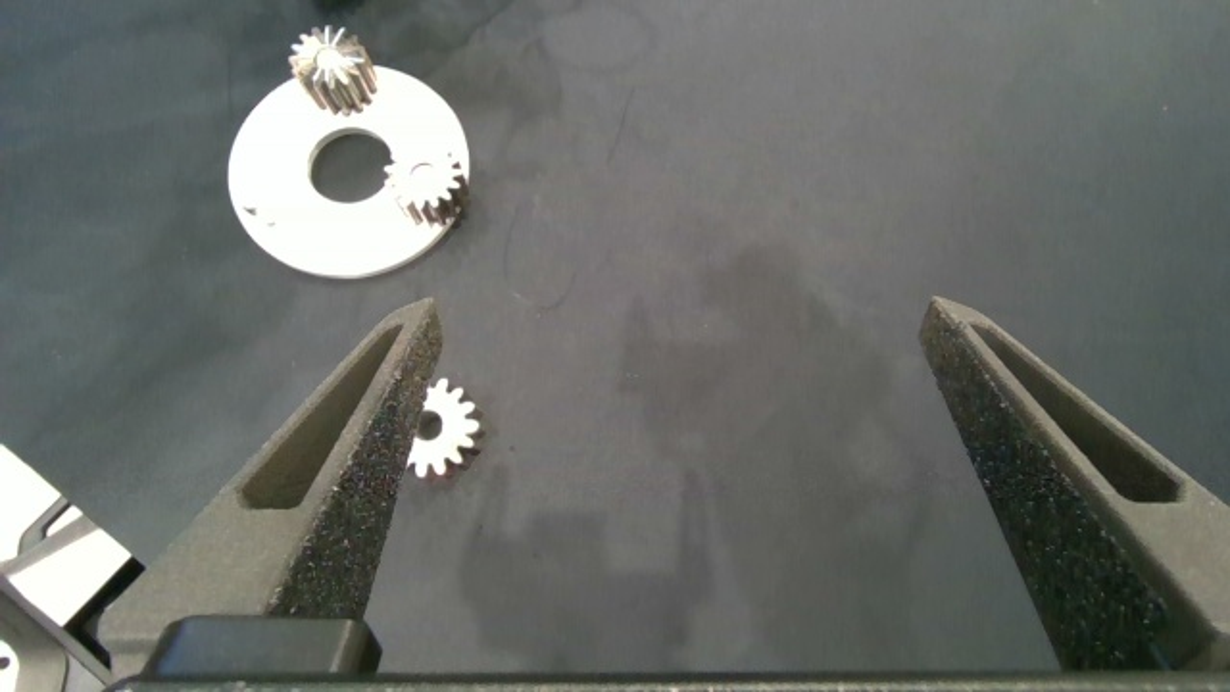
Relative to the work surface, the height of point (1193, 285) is 0 centimetres.
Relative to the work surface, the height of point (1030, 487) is 27 centimetres.
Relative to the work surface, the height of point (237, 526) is 27 centimetres.
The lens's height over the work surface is 35 centimetres.
